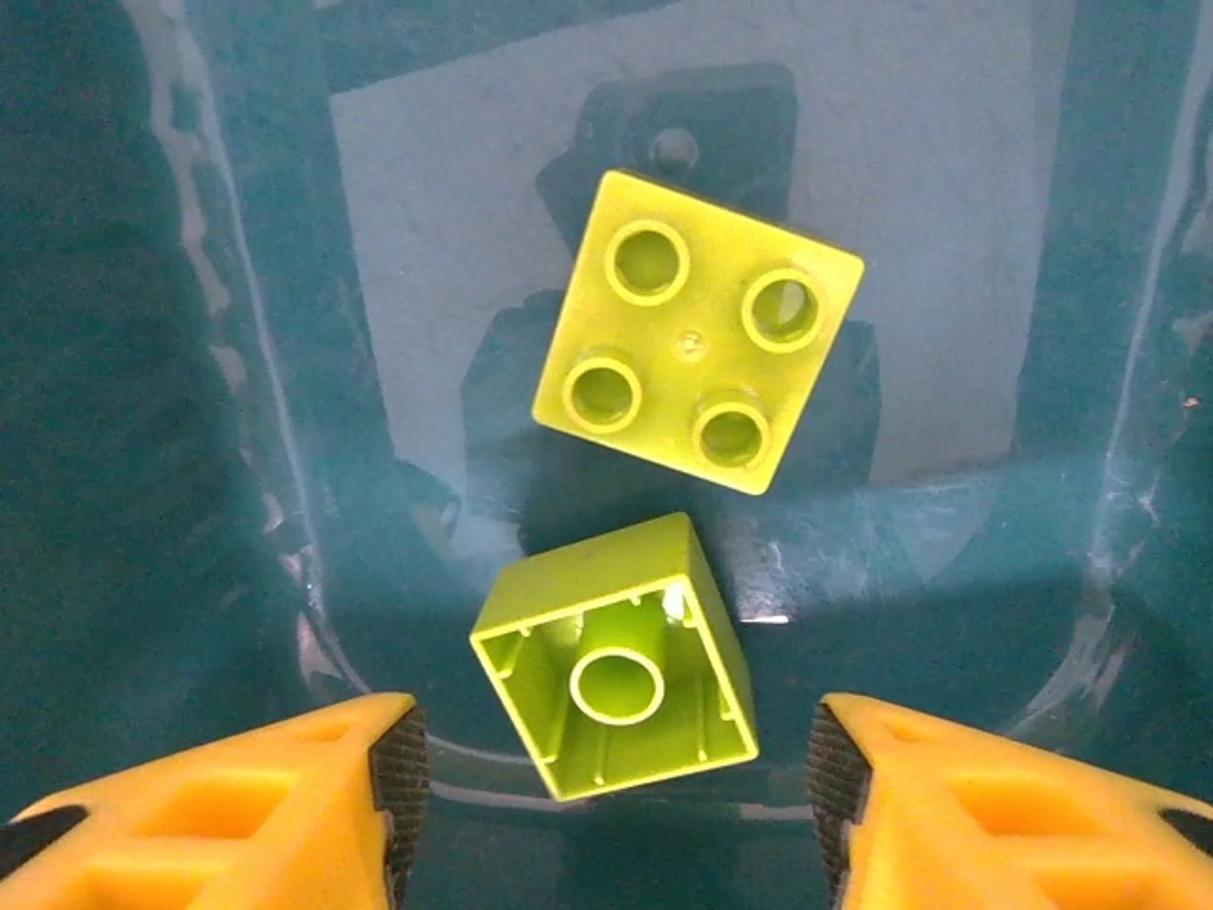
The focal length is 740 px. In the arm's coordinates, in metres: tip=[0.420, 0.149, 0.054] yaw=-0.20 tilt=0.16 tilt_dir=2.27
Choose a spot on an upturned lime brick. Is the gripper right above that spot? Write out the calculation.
Upturned lime brick: at (616, 655)
Going straight down, the gripper lands at: (626, 674)
Offset right in the image ~ -0.002 m
Offset up in the image ~ -0.004 m
Image right, in the arm's axes = (cos(yaw), sin(yaw)) = (cos(-0.20), sin(-0.20)) = (0.980, -0.199)
Image up, in the arm's axes = (-sin(yaw), cos(yaw)) = (0.199, 0.980)
Move = offset right * image right + offset up * image up = -0.002 * (0.980, -0.199) + (-0.004) * (0.199, 0.980) = (-0.003, -0.004) m
Goal = tip + move = (0.420, 0.149) + (-0.003, -0.004) = (0.417, 0.145) m
Length of the move = sqrt((-0.003)**2 + (-0.004)**2) = 0.005 m
Lined up (within 0.02 m)? 0.005 < 0.02, so yes
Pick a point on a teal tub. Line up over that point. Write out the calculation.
Teal tub: at (154, 380)
Going straight down, the gripper lands at: (626, 674)
Offset right in the image ~ -0.065 m
Offset up in the image ~ 0.039 m
Image right, in the arm's axes = (cos(yaw), sin(yaw)) = (cos(-0.20), sin(-0.20)) = (0.980, -0.199)
Image up, in the arm's axes = (-sin(yaw), cos(yaw)) = (0.199, 0.980)
Move = offset right * image right + offset up * image up = -0.065 * (0.980, -0.199) + 0.039 * (0.199, 0.980) = (-0.056, 0.051) m
Goal = tip + move = (0.420, 0.149) + (-0.056, 0.051) = (0.364, 0.200) m
Length of the move = sqrt((-0.056)**2 + 0.051**2) = 0.076 m
Lined up already (within 0.02 m)? 0.076 >= 0.02, so no
